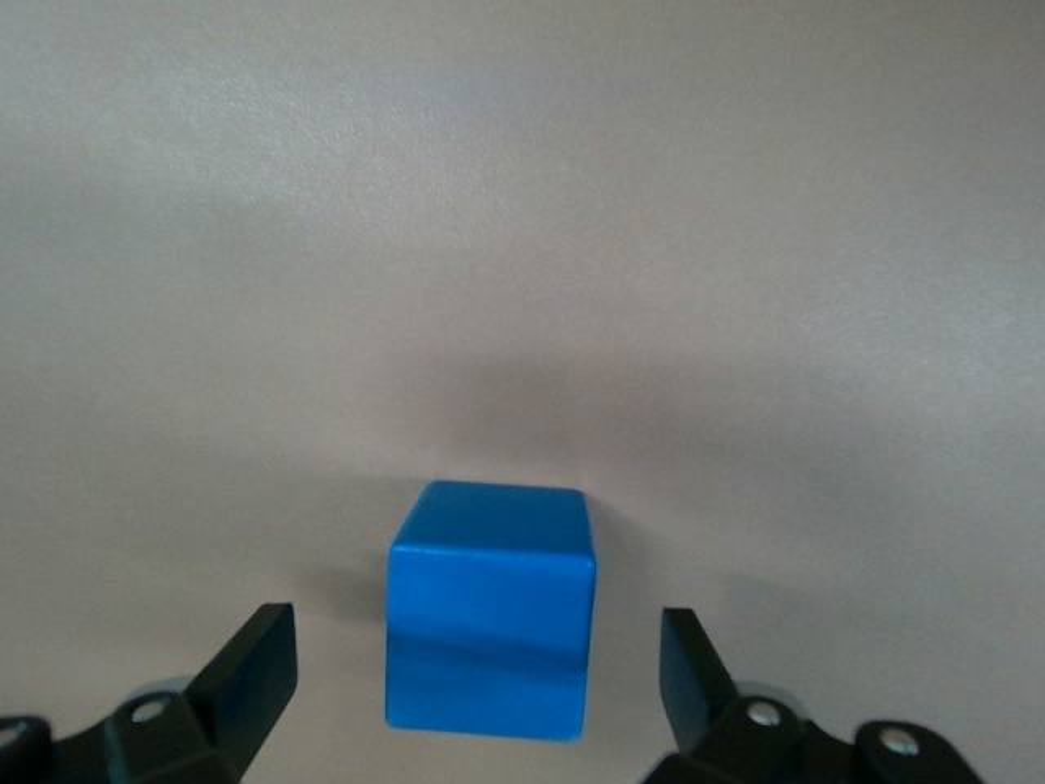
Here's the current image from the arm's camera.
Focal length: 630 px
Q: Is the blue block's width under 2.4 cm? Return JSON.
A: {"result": false}
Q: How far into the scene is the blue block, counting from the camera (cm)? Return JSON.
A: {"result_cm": 14.3}
